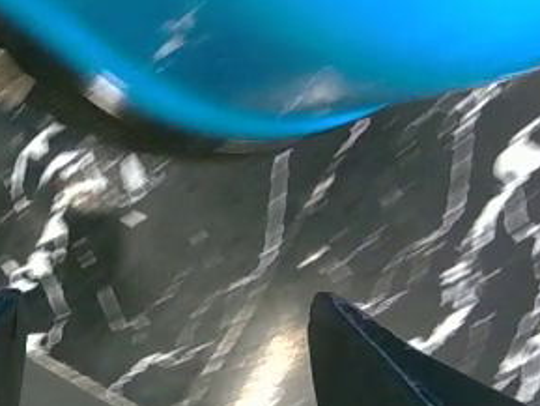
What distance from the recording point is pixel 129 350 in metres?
0.28

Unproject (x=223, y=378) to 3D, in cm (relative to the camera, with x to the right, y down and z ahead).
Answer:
(-1.9, 7.1, 29.7)

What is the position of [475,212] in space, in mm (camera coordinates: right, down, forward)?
(90, 4, 337)

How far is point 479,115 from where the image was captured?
0.34 metres

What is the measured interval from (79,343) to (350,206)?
0.409 ft

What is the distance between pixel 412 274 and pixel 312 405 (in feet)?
0.23

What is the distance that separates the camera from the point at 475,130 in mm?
335

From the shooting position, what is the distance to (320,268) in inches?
12.21

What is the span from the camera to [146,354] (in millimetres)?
284

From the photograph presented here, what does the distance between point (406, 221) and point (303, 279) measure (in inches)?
2.09

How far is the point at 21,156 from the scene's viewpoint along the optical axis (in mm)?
261

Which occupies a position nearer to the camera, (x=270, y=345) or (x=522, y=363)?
(x=270, y=345)

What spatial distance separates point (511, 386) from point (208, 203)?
0.558 feet

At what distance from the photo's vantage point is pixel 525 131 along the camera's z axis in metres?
0.34

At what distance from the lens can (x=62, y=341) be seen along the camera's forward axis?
27.1 centimetres

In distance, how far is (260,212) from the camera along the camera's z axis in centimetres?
29.9

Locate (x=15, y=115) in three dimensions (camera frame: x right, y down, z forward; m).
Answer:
(-0.093, -0.032, 0.259)

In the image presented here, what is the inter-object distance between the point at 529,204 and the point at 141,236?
18.0 cm
